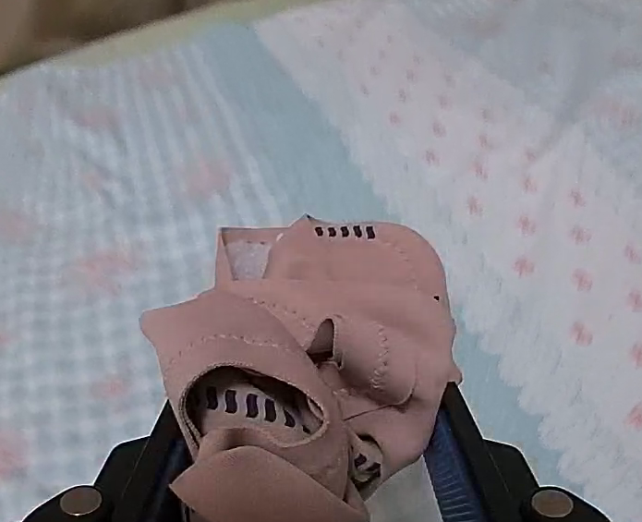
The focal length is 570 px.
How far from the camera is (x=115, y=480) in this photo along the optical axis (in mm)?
87

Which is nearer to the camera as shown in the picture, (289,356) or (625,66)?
(289,356)

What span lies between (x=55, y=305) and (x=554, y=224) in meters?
0.34

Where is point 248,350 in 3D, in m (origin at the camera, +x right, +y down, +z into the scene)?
(-0.013, 0.016, 0.103)

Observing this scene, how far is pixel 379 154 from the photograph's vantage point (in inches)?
16.88

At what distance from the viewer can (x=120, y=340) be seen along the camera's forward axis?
32.4 cm

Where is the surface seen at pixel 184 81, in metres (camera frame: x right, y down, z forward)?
(-0.138, -0.181, 0.546)

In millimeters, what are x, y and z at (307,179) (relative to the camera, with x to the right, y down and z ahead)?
(-10, -60, 415)

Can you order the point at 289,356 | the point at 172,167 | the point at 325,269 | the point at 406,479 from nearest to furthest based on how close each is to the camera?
the point at 289,356
the point at 325,269
the point at 406,479
the point at 172,167

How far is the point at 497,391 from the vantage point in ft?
0.92

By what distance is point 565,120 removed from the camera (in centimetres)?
43.7

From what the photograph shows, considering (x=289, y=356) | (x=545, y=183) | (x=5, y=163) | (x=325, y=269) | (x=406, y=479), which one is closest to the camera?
(x=289, y=356)

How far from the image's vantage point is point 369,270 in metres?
0.14

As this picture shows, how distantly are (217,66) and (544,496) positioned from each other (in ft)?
1.83

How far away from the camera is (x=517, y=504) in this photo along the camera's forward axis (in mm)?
81

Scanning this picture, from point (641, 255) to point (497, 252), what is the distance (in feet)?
0.33

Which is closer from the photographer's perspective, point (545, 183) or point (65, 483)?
point (65, 483)

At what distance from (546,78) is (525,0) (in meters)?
0.21

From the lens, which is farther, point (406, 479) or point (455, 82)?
point (455, 82)

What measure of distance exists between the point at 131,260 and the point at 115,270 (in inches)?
0.52

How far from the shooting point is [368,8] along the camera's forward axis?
24.63 inches

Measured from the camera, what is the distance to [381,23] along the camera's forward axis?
0.60 metres

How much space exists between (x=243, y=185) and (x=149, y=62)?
27.6cm
